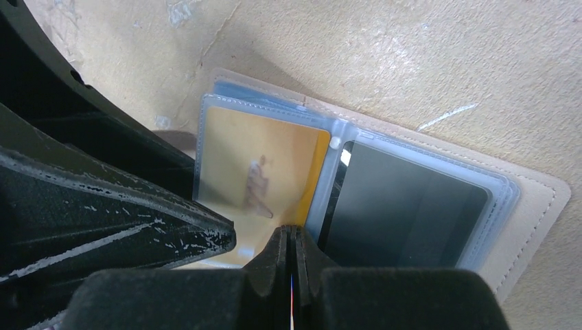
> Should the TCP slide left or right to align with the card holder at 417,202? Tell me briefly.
It's right for the card holder at 417,202.
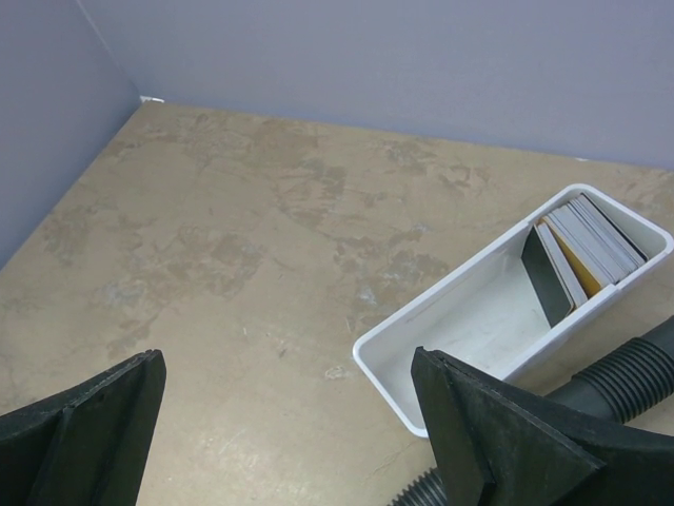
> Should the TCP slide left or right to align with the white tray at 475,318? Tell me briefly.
It's right for the white tray at 475,318.
